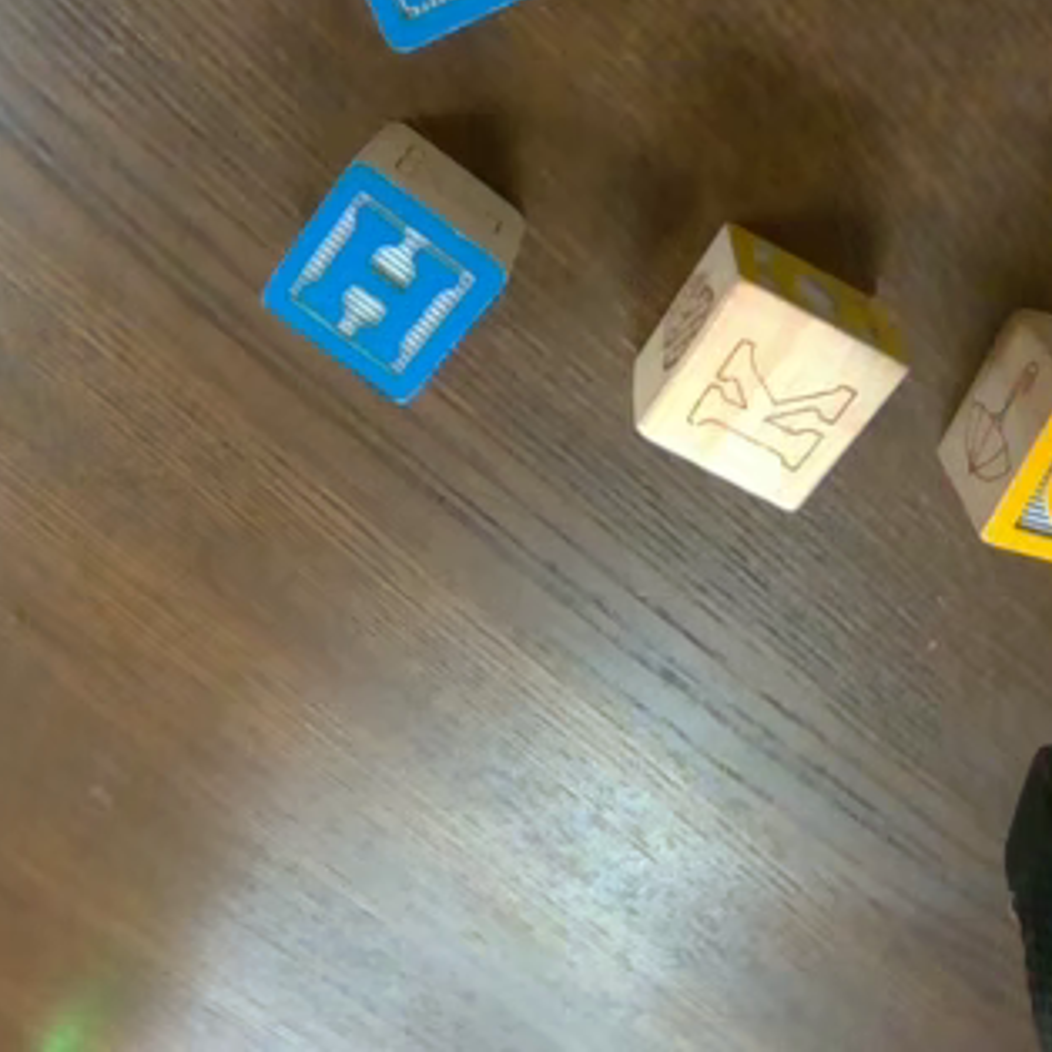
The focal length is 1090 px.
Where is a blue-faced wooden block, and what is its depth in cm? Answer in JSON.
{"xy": [393, 276], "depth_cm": 17.2}
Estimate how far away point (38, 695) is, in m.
0.28
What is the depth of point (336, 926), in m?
0.29
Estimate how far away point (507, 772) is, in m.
0.26
